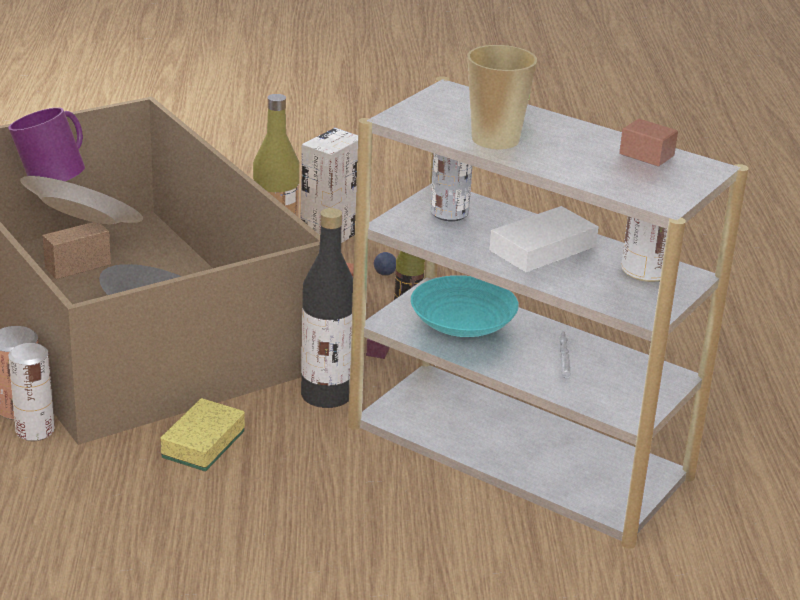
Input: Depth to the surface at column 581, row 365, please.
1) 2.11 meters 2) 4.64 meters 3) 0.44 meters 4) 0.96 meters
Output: 1
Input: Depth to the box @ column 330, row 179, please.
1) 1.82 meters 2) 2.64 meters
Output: 2
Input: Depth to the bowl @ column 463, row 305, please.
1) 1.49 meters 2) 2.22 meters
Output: 2
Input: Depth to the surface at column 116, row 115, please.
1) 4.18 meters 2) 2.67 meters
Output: 2
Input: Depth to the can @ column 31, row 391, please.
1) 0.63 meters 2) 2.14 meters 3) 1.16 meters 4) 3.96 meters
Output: 2
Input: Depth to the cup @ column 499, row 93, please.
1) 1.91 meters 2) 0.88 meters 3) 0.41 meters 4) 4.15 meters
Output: 1
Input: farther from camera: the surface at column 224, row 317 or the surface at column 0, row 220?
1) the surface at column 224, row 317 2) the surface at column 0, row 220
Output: 2
